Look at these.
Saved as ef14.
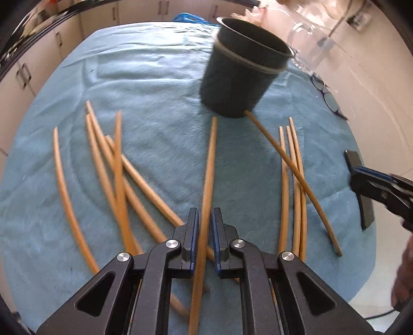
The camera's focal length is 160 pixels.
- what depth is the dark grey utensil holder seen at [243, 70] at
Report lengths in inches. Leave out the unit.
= 4.3
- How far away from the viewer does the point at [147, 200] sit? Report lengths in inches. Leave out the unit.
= 4.8
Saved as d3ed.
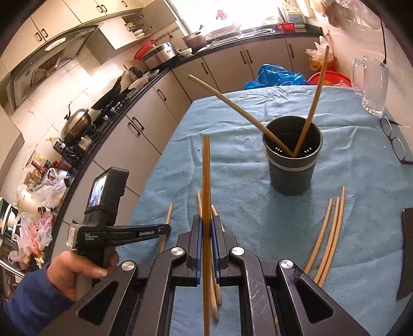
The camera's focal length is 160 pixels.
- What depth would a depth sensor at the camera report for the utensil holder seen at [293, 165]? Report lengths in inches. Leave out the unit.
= 6.5
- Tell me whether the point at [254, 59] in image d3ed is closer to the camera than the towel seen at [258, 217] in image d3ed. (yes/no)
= no
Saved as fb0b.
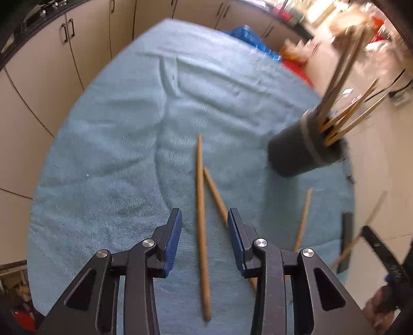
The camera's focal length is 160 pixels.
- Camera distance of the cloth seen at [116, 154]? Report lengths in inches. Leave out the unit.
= 6.4
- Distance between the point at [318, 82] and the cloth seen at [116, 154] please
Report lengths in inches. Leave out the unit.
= 43.3
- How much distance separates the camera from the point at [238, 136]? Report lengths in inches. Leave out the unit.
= 8.9
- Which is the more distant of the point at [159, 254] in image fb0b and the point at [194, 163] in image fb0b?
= point at [194, 163] in image fb0b
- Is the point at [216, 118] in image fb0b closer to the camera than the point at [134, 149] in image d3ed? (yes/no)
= yes
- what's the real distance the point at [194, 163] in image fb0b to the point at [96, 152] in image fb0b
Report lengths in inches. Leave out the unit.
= 4.8
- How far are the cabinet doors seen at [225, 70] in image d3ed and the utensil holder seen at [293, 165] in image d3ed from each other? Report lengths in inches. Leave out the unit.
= 53.7
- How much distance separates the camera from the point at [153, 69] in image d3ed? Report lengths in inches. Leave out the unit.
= 50.0
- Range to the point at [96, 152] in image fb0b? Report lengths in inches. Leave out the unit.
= 6.1
